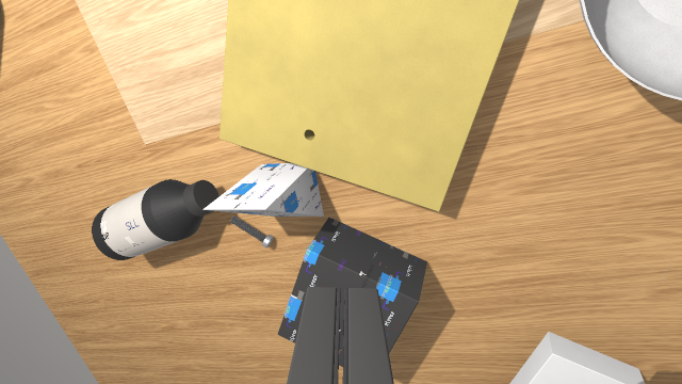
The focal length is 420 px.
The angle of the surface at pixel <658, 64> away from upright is 41°.
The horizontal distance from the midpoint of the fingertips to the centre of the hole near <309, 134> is 10 cm.
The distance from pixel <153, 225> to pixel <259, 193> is 12 cm.
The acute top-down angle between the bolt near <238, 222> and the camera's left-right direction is 27°.
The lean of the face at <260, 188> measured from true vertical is 0°.
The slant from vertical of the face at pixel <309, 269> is 90°.
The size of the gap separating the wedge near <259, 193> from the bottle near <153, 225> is 4 cm.
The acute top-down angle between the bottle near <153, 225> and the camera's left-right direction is 27°.
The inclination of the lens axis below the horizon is 59°.
